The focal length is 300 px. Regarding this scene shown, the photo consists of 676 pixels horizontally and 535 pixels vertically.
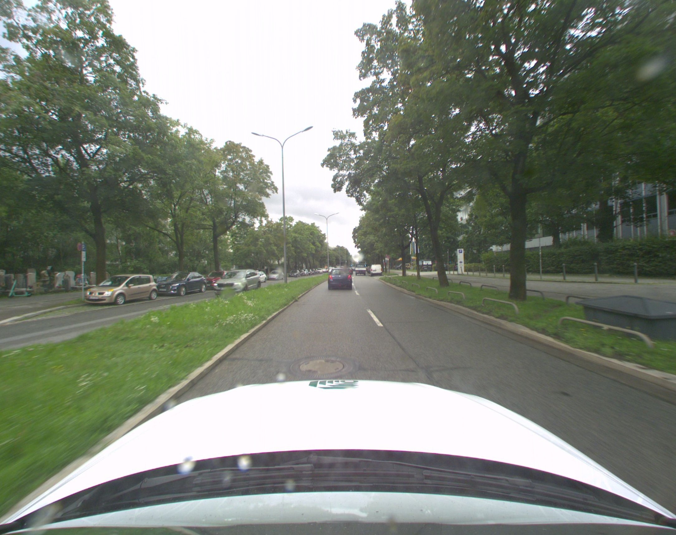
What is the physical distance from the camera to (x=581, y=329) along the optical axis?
18.8 feet

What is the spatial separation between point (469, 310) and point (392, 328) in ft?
11.8

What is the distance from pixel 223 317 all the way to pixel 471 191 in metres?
8.92

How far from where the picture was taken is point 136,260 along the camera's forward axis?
35688mm

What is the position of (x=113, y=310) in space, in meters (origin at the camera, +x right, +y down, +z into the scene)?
(-9.83, 1.85, 12.95)

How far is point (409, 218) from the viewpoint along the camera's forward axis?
24.4 m

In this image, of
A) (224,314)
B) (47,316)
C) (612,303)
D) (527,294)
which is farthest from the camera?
(47,316)

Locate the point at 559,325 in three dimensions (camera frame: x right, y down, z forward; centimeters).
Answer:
(459, 118, 644)

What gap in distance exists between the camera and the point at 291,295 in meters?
13.5

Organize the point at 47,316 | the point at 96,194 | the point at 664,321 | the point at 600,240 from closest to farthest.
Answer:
the point at 664,321, the point at 47,316, the point at 96,194, the point at 600,240

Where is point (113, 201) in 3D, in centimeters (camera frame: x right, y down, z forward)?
(-1329, -385, 1744)

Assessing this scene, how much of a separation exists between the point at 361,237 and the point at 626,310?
52896 millimetres

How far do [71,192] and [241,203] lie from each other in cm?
1694

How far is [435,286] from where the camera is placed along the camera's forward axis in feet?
58.4

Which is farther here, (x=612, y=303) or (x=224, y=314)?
(x=224, y=314)

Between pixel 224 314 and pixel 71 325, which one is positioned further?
pixel 71 325

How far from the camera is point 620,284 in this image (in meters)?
13.1

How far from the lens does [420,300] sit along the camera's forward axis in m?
13.6

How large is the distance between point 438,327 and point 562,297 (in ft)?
18.8

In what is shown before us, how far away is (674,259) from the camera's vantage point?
15556mm

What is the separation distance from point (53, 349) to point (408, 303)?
10.7 metres

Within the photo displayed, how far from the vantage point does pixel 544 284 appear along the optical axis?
15.3 meters

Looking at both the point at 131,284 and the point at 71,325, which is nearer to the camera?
the point at 71,325
